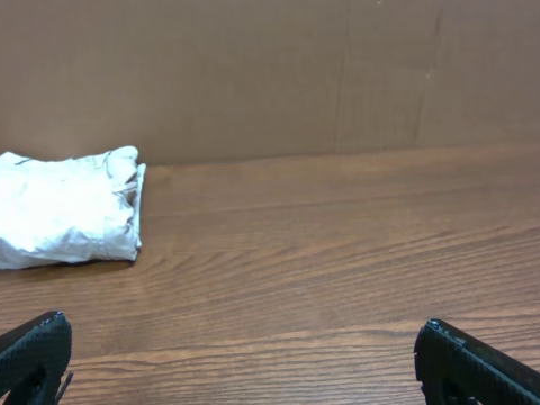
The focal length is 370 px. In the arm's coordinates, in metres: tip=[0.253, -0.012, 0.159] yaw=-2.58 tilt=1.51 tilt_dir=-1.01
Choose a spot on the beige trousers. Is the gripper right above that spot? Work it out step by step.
Beige trousers: pixel (19, 214)
Spot straight below the gripper: below the picture
Gap right in the picture ≈ -0.257 m
Gap up in the picture ≈ 0.280 m
Picture right, in the arm's axes = (cos(yaw), sin(yaw)) = (cos(-2.58), sin(-2.58)) = (-0.846, -0.533)
Picture up, in the arm's axes = (-sin(yaw), cos(yaw)) = (0.533, -0.846)
Move = gap right · picture right + gap up · picture up = -0.257 · (-0.846, -0.533) + 0.280 · (0.533, -0.846) = (0.367, -0.100) m
Target = tip + move = (0.253, -0.012) + (0.367, -0.100) = (0.620, -0.112) m
Length of the move = √(0.367² + (-0.100)²) = 0.380 m
Lined up (within 0.02 m)? 0.380 ≥ 0.02, so no
